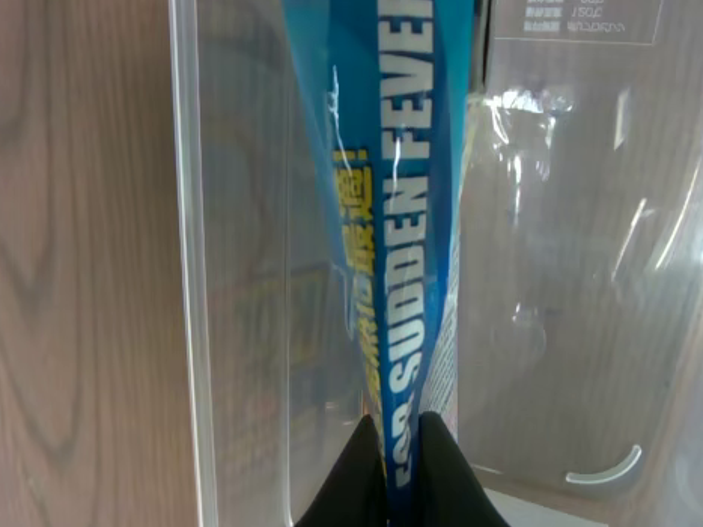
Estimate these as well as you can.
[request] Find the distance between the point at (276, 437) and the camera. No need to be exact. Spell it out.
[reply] Twenty-five centimetres.
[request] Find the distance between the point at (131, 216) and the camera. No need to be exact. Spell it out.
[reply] Twenty-five centimetres.
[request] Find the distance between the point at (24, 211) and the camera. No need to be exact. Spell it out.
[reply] Twenty-eight centimetres.
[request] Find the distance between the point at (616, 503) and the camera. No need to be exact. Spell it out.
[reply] Eighteen centimetres.
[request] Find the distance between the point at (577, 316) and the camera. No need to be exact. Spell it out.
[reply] Seventeen centimetres.
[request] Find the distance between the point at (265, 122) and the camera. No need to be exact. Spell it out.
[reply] Twenty centimetres.
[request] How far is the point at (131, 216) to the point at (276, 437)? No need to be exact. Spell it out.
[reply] Thirteen centimetres.
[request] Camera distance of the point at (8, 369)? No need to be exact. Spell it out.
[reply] Thirty-three centimetres.
